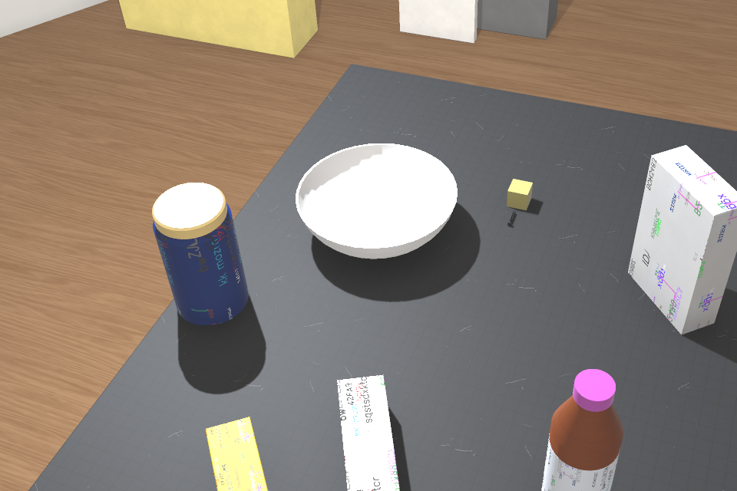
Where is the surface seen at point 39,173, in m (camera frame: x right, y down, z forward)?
(-1.003, -0.219, 2.739)

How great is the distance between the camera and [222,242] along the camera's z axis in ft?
2.953

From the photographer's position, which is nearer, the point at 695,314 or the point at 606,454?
the point at 606,454

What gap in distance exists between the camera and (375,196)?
110.2 centimetres

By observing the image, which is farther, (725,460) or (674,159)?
(674,159)

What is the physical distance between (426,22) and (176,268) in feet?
7.927

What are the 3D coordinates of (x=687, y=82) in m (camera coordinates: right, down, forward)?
(1.028, -0.526, 2.894)

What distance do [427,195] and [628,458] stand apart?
0.397 m

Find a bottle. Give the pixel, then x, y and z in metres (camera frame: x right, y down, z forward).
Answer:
(584, 437), at (0.163, 0.145, 0.679)

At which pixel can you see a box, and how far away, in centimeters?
(685,238), 86.6 centimeters

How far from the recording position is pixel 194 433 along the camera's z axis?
34.27 inches

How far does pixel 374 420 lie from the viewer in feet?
2.684

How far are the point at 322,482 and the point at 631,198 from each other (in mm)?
521

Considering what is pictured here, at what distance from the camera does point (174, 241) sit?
2.903 ft

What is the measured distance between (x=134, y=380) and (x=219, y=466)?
0.175 metres

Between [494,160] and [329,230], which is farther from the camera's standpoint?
[494,160]

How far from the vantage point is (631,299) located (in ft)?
3.162

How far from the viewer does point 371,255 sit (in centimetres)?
98.1

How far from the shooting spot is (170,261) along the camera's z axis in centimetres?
90.6
